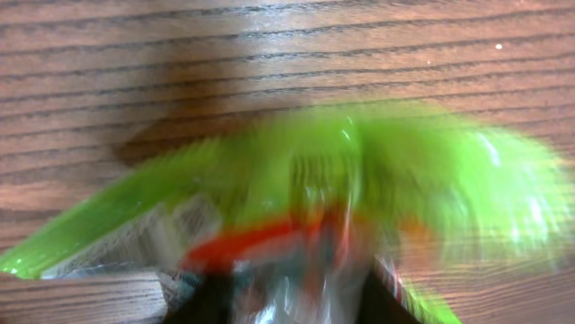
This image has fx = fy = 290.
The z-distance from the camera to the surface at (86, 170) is 11.5 cm.
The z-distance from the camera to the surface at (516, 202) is 17.5 cm.
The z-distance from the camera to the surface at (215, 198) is 13.0 cm.
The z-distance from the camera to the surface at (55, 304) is 12.9 cm.
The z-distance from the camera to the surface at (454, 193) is 16.3 cm.
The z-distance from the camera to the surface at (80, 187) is 11.6 cm.
